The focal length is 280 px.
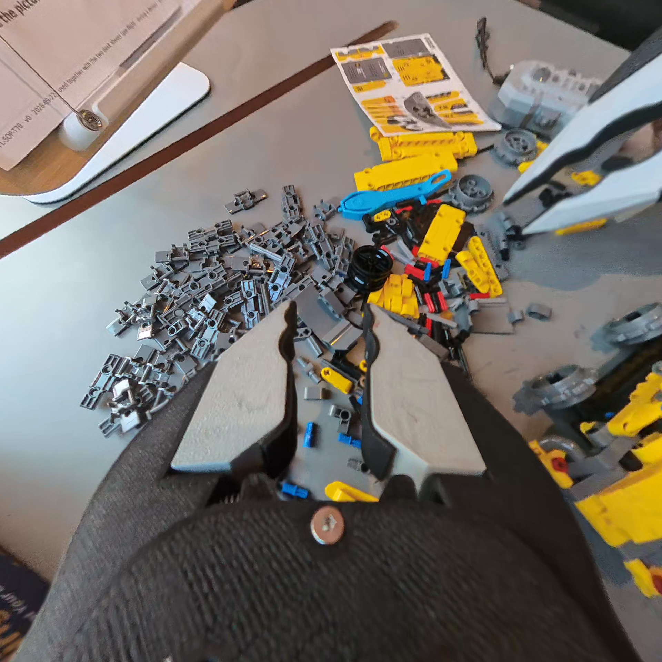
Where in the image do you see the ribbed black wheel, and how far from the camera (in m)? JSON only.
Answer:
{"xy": [370, 267], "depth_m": 0.204}

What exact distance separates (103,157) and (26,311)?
0.164m

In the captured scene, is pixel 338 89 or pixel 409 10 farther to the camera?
pixel 409 10

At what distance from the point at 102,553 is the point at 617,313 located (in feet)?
1.049

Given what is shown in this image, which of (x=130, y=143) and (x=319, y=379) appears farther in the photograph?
(x=130, y=143)

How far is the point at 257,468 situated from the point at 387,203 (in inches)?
9.56

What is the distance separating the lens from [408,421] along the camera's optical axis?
7.3 cm

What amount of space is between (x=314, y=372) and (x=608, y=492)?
0.572 ft

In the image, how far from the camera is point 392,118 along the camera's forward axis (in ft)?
0.919

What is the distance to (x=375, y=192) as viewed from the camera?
0.251 metres

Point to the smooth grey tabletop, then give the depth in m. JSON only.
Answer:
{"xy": [53, 340], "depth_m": 0.210}

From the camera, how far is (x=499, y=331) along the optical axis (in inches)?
8.28

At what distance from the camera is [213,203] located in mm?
257

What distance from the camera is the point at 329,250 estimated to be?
22.7 centimetres

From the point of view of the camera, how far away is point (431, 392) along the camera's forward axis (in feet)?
0.269

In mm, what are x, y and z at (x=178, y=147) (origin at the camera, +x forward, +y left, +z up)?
(282, 155, 186)

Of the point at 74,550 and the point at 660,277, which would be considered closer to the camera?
the point at 74,550

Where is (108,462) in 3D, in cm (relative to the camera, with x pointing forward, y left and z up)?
(18.1, 14.5, -8.6)

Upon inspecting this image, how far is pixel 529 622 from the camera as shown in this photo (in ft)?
0.130
